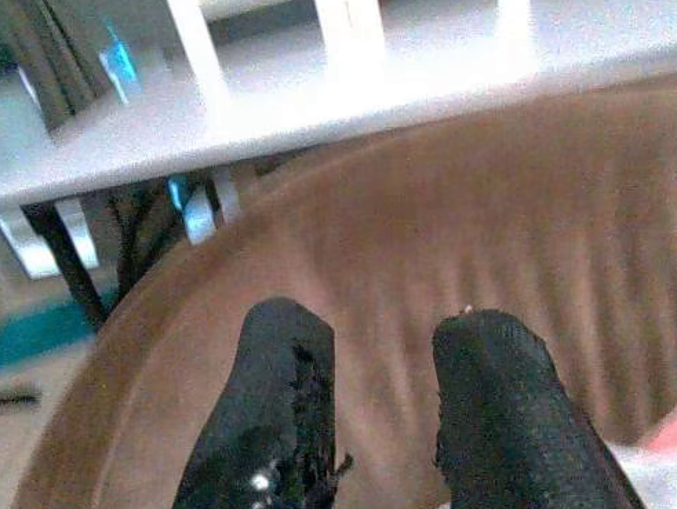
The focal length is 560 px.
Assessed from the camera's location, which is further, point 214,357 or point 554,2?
point 554,2

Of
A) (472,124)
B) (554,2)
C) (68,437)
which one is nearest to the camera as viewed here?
(68,437)

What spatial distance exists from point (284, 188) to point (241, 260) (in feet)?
0.262

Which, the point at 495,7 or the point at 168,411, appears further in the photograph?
the point at 495,7

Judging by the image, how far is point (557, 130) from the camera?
1.507ft

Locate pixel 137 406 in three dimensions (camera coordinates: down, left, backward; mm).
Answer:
(106, 140, -386)

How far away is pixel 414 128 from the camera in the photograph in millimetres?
508

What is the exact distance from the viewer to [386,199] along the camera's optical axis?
466mm

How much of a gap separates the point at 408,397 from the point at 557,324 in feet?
0.425

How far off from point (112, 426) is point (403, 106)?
0.418 metres

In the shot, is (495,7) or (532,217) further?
(495,7)

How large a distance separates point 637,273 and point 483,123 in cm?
17.4

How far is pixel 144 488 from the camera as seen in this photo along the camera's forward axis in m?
0.367

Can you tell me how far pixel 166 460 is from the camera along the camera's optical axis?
14.91 inches

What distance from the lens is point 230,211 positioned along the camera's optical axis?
0.486 meters

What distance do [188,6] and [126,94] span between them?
22.6 cm

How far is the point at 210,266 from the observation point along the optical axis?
1.480 feet

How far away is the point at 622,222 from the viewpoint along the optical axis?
0.431 m

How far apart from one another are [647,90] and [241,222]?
14.01 inches

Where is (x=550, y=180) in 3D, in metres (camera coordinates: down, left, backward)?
(-0.059, -0.170, -0.449)

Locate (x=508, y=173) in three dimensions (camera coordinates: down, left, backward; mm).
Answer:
(-66, -138, -457)

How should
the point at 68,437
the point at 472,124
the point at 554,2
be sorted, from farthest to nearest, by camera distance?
the point at 554,2 > the point at 472,124 > the point at 68,437

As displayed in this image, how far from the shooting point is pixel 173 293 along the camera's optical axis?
1.444ft
